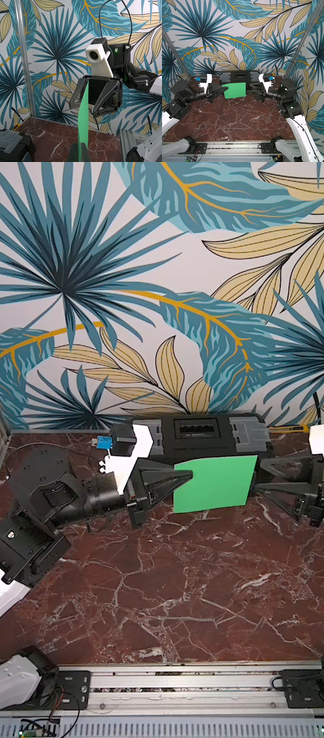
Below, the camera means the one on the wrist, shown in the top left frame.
Prompt: Camera-to-point (93, 139) range?
Response: Approximately 702 mm.

Prompt: Tell me how far into the scene point (94, 48) sits, measured from the camera.
Response: Roughly 218 mm.

Prompt: Identify whichever of point (89, 39) and point (20, 97) lies farther from the camera.
Response: Point (20, 97), I'd say.

Prompt: Give me the depth of point (122, 159).
Response: Looks like 591 mm.

Prompt: In this picture, how far from the camera is point (44, 129)?
Response: 762 mm from the camera.

Prompt: Say the depth of point (22, 107).
Response: About 845 mm from the camera.

Prompt: What is the true 3D distance from point (94, 48) to point (89, 39)?
Response: roughly 486 mm

Prompt: how far away is point (44, 129) from point (93, 139)
Response: It comes to 352 mm.

